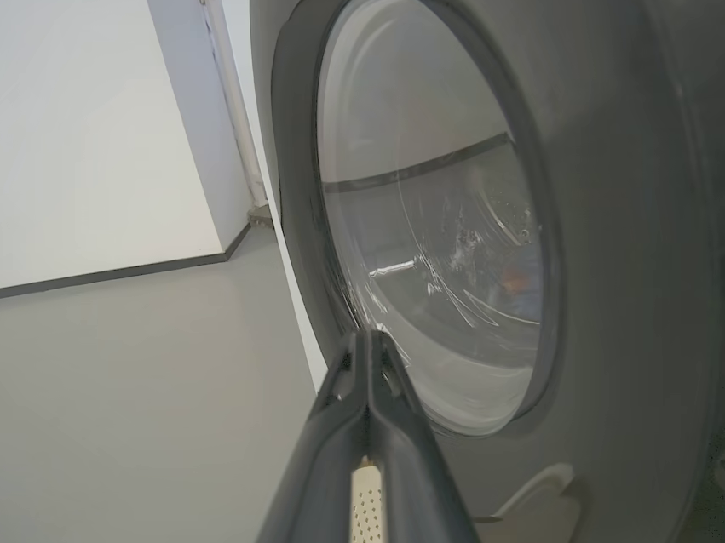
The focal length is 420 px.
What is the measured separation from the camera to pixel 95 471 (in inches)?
28.57

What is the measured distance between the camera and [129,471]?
0.71 m

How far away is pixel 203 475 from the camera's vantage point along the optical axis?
0.69 metres

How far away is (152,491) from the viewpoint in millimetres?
670
